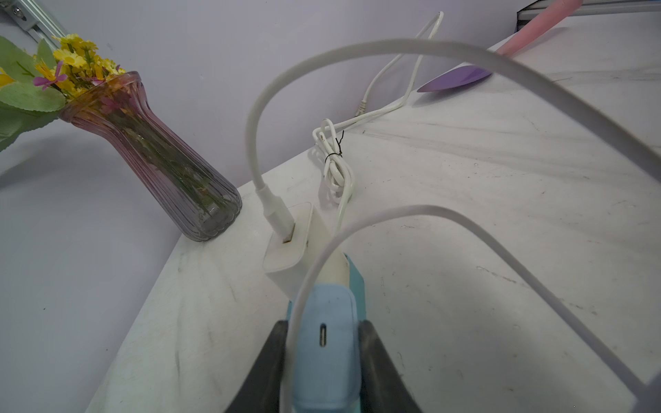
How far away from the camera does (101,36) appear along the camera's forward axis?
381mm

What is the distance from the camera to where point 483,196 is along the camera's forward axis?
0.192 meters

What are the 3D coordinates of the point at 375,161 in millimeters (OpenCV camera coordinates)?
(65, -51, 306)

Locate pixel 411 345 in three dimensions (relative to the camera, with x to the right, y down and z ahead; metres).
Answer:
(0.053, 0.082, 0.143)

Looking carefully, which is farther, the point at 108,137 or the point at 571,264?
the point at 108,137

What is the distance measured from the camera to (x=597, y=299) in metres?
0.119

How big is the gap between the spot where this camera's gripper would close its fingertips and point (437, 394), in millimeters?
79

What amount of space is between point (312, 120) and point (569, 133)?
1.274ft

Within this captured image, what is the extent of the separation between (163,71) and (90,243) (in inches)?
11.54

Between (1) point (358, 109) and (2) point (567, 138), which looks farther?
(1) point (358, 109)

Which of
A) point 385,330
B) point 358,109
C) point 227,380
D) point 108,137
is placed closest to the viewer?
point 385,330

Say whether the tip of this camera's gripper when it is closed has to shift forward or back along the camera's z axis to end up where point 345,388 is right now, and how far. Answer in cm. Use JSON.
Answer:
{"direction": "back", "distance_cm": 2.1}

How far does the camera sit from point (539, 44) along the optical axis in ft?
1.044

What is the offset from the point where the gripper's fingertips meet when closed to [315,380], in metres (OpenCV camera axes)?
(-0.004, 0.004, -0.020)

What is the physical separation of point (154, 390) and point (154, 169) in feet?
0.781

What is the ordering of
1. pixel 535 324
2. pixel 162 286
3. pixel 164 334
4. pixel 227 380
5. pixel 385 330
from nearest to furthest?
1. pixel 535 324
2. pixel 385 330
3. pixel 227 380
4. pixel 164 334
5. pixel 162 286

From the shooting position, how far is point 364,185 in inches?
11.02

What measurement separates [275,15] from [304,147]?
224 mm

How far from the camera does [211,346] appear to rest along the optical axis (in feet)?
0.708

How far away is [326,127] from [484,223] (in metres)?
0.273

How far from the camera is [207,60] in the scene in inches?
16.40

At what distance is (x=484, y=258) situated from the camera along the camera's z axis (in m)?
0.158

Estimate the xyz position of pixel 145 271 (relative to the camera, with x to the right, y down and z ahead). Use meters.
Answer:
(-0.286, 0.101, 0.367)

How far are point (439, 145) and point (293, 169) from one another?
236 mm

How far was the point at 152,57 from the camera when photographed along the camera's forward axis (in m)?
0.403

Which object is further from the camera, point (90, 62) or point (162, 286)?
point (162, 286)

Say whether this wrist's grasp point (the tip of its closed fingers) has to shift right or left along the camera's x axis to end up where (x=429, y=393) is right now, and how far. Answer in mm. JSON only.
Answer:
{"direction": "right", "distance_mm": 56}
